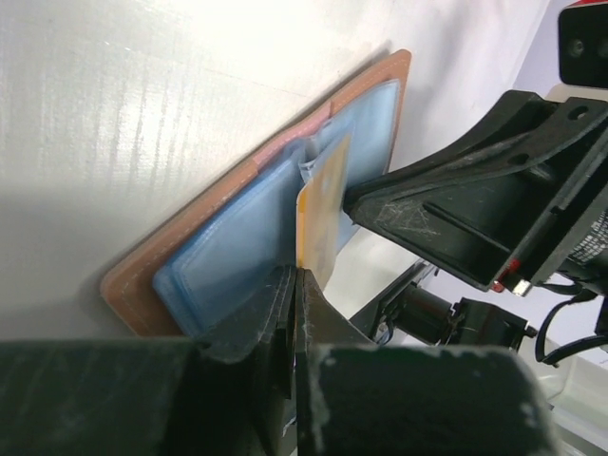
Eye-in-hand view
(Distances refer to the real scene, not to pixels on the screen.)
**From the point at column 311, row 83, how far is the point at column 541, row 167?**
Looks like 11.7 centimeters.

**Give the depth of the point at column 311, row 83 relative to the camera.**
Roughly 12.9 centimeters from the viewpoint.

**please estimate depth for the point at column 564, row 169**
Roughly 16.9 centimeters from the viewpoint.

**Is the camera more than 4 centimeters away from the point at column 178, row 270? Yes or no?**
Yes.

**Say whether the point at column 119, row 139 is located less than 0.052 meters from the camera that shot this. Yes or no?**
No.

